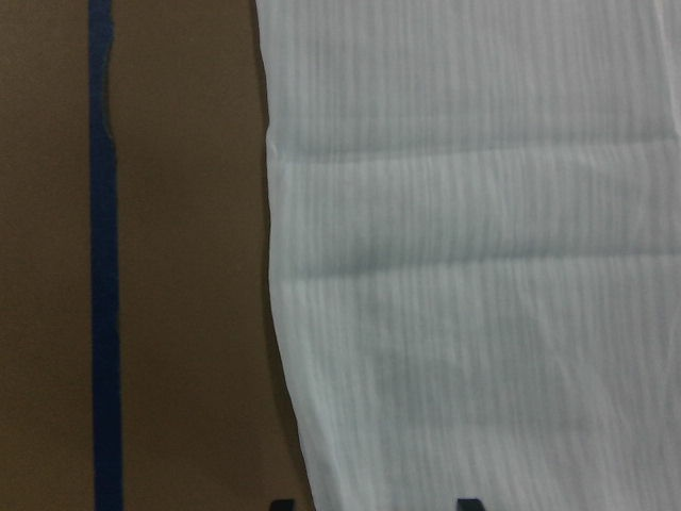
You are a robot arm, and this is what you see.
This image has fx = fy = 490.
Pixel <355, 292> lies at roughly eighteen centimetres from the camera.
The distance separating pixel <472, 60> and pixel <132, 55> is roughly thirteen centimetres.
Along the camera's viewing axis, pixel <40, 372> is eighteen centimetres out.
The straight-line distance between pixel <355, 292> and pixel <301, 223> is three centimetres.
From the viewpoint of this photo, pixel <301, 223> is eighteen centimetres away.
